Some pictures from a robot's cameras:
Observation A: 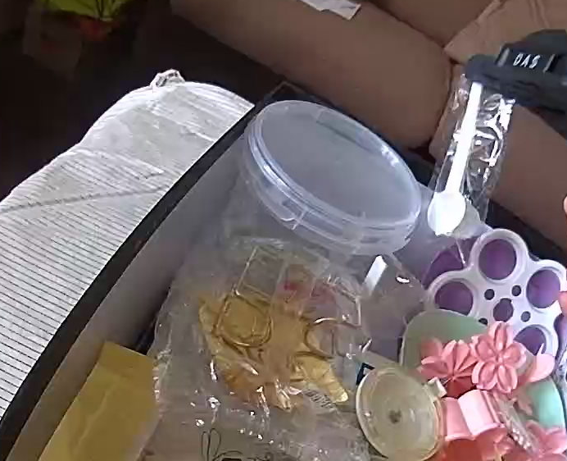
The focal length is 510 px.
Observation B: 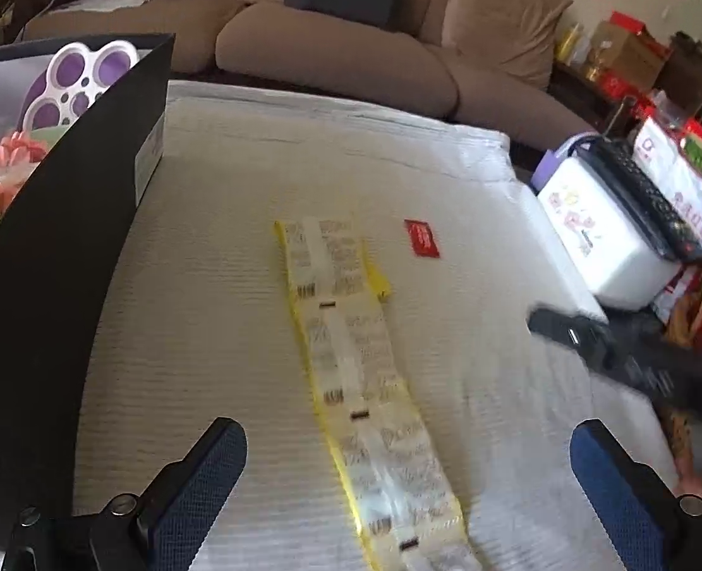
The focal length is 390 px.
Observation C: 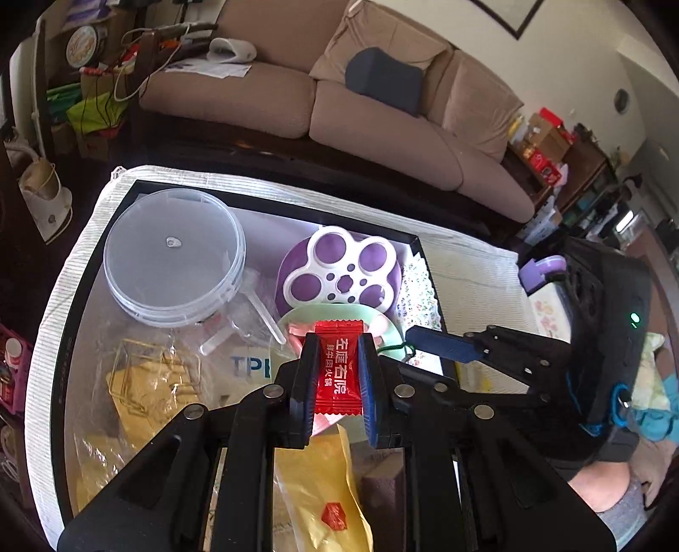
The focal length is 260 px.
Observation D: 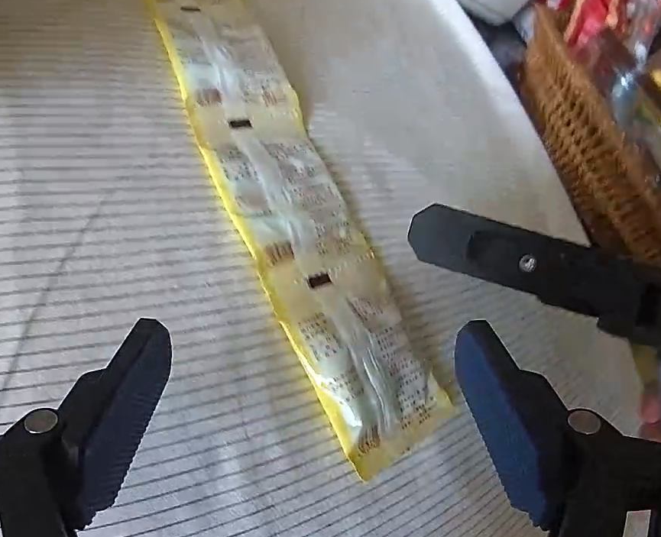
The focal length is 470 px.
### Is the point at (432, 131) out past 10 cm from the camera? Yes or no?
Yes.

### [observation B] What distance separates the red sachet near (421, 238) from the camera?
34.2 cm.

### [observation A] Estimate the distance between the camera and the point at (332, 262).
24.8 cm.

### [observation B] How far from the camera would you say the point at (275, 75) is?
82.1 cm.

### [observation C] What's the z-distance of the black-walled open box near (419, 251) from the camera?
25.0 cm.

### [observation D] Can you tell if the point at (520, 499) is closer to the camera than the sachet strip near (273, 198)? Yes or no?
Yes.

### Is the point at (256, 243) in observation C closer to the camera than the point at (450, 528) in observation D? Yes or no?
No.

